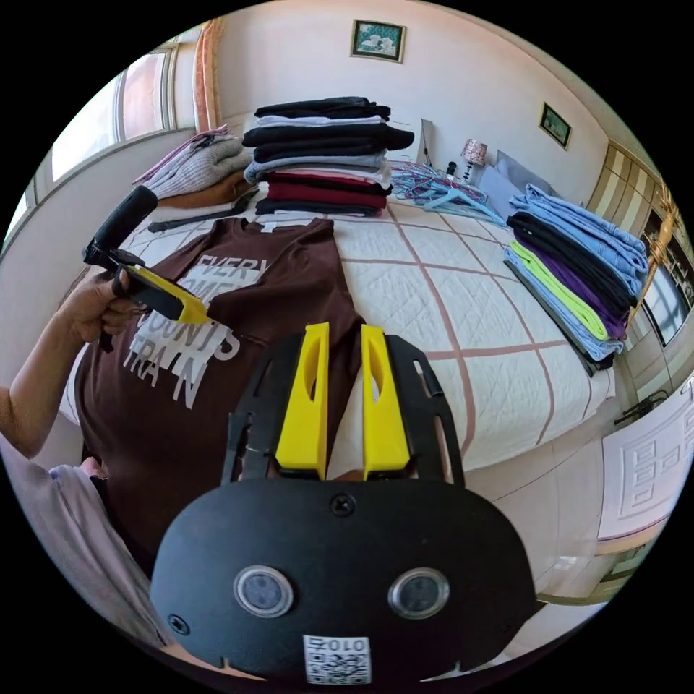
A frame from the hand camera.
Q1. Give the depth of the point at (x=508, y=257) relative to the camera. [mm] A rough figure will do. Return JSON.
A1. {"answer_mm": 453}

Q2. does the point at (x=410, y=294) sit further than 740 millimeters away from the lens
Return JSON.
A2. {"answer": false}

Q3. how far away is the point at (x=199, y=215) from the camera in this shot
[mm] A rough figure will do. Return JSON.
A3. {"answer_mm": 450}

Q4. Need the closer of the point at (x=453, y=238) and the point at (x=480, y=264) to the camera. Return JSON.
A4. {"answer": "point at (x=480, y=264)"}

Q5. camera distance: the point at (x=500, y=285) less than the point at (x=215, y=336)? Return JSON.
A5. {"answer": false}

